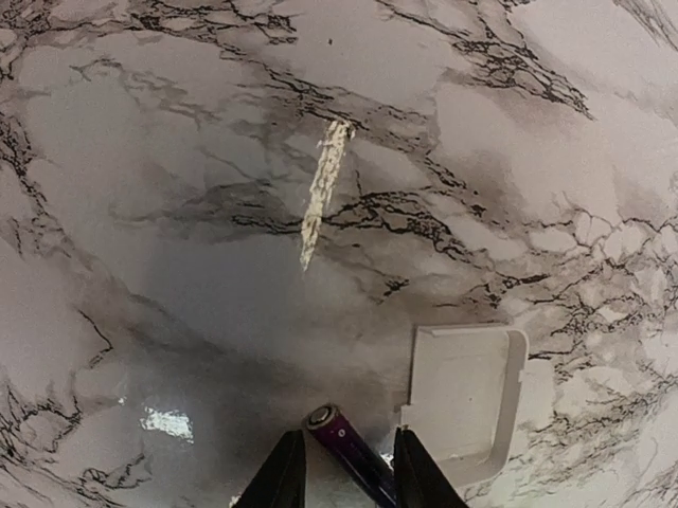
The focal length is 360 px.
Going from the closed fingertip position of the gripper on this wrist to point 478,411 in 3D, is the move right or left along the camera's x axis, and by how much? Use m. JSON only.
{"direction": "right", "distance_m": 0.043}

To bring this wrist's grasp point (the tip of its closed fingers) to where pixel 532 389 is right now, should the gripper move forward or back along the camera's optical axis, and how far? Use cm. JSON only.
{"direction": "forward", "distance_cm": 2.0}

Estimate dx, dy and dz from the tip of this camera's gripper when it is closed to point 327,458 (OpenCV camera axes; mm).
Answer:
(-6, 7, 5)

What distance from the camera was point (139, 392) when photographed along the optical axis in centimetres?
8.6

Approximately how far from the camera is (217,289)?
0.297 ft

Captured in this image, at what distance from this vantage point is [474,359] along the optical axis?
10.4cm

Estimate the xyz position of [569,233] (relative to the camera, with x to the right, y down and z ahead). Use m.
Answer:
(0.083, -0.010, 0.115)

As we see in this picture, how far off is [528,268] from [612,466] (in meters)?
0.132

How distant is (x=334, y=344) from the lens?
0.319ft

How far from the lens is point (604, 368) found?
0.122m

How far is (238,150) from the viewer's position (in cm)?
9.1

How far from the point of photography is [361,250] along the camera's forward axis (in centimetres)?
9.8

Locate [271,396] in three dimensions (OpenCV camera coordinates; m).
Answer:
(-0.021, 0.038, 0.094)

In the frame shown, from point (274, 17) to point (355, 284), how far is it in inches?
3.35

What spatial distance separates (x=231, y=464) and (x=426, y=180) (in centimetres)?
10.3

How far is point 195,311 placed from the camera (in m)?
0.089

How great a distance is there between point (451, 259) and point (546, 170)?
2.04 inches

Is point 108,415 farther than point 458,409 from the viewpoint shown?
No

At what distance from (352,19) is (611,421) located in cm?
20.0

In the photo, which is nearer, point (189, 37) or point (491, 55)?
point (189, 37)

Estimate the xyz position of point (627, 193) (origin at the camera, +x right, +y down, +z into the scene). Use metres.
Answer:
(0.126, -0.030, 0.123)

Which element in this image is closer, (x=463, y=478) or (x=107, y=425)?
(x=107, y=425)

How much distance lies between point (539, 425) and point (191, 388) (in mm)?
124

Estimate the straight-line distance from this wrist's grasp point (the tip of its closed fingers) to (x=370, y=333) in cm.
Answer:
3.4

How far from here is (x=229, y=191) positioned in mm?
90
